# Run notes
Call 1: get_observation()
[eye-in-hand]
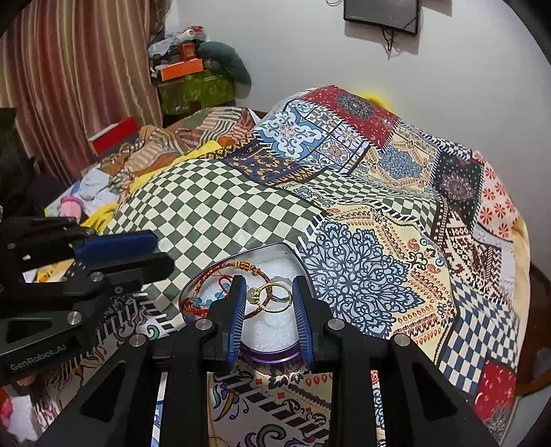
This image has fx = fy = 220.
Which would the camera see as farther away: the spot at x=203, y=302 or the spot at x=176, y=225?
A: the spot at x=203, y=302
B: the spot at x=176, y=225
B
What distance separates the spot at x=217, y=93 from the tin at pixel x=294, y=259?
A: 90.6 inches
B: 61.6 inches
B
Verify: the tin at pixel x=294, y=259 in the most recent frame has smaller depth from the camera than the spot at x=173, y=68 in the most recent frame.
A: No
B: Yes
B
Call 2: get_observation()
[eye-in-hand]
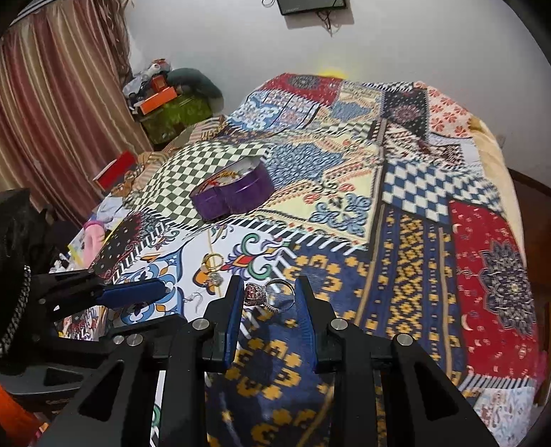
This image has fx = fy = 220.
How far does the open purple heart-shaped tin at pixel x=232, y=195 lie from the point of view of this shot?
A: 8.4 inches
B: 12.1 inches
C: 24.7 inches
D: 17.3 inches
A
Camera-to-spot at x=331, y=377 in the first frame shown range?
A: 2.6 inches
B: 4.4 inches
B
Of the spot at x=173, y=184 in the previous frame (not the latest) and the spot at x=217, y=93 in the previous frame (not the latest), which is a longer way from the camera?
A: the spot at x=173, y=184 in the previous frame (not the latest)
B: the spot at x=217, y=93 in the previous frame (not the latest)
B
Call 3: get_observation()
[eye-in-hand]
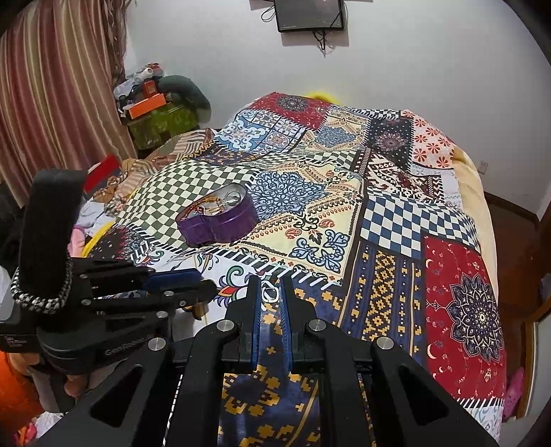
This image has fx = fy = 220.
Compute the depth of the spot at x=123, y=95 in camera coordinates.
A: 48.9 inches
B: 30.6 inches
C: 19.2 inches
A
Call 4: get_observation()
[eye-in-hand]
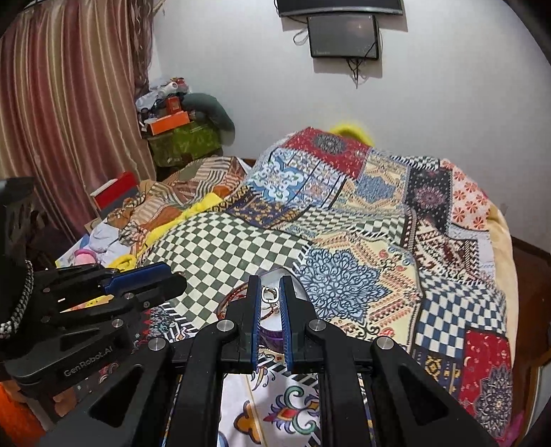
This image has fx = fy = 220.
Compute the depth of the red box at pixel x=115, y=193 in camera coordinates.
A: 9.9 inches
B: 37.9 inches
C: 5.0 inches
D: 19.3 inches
B
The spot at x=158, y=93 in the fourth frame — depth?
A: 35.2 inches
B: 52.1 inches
B
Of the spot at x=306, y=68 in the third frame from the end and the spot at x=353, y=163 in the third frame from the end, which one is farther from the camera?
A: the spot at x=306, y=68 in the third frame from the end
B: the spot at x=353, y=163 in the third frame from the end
A
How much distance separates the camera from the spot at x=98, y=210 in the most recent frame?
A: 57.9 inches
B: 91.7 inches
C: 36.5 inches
C
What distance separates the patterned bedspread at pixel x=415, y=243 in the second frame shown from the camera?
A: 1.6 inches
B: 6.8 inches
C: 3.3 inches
B
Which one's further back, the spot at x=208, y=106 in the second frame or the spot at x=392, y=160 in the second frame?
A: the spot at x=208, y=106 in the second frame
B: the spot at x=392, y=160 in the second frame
A
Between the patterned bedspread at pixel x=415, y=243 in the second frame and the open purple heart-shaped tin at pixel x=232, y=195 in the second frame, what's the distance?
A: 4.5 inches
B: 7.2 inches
B
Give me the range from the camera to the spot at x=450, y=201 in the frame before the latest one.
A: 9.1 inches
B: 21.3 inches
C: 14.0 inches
C
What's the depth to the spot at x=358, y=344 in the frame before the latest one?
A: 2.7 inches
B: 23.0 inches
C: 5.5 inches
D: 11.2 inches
A
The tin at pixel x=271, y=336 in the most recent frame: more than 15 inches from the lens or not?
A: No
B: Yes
A
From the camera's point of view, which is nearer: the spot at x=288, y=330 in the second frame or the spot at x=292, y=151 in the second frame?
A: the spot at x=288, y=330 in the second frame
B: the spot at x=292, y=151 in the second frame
A
